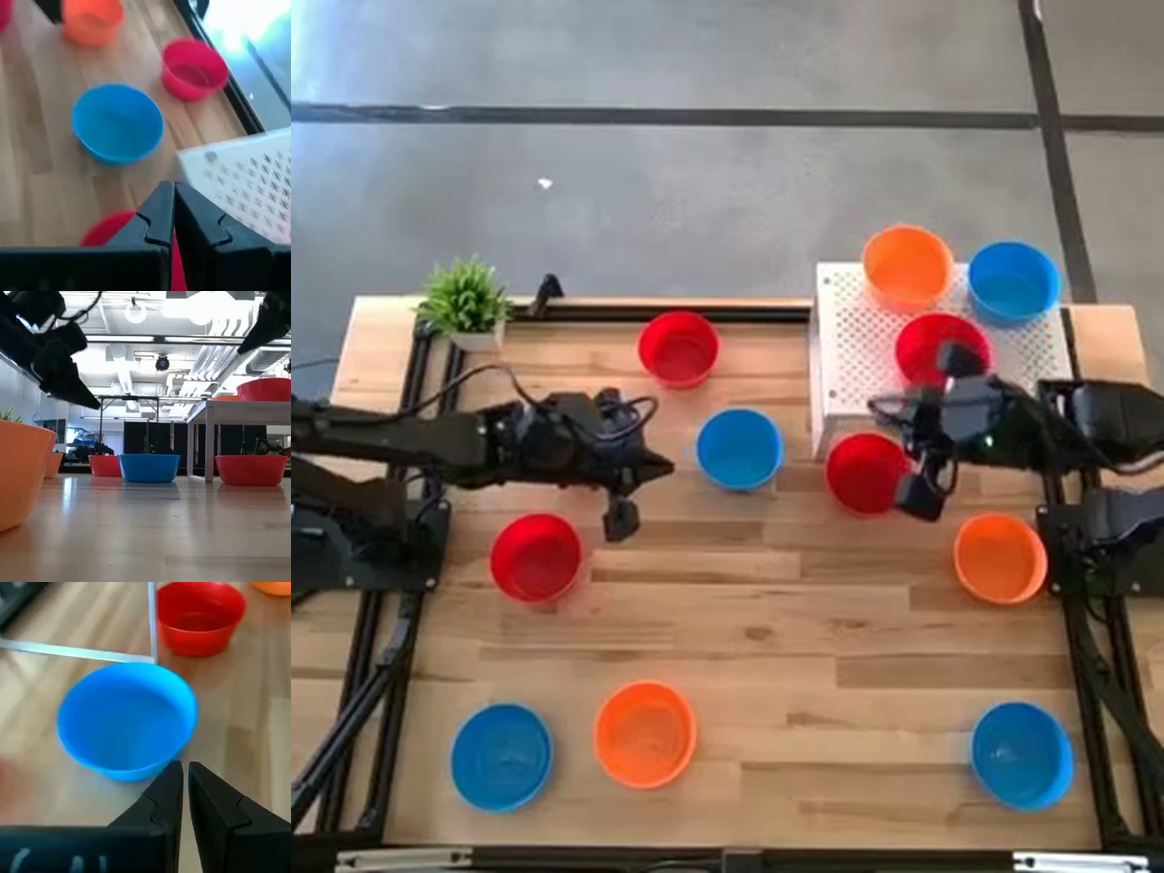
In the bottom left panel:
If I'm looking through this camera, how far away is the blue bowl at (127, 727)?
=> Approximately 26.1 cm
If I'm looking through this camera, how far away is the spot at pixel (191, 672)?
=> Approximately 30.3 cm
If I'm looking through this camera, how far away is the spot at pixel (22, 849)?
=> Approximately 3.6 cm
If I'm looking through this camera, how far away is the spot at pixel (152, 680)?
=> Approximately 25.0 cm
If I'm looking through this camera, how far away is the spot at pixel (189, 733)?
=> Approximately 20.6 cm
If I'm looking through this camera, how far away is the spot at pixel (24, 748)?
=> Approximately 26.0 cm
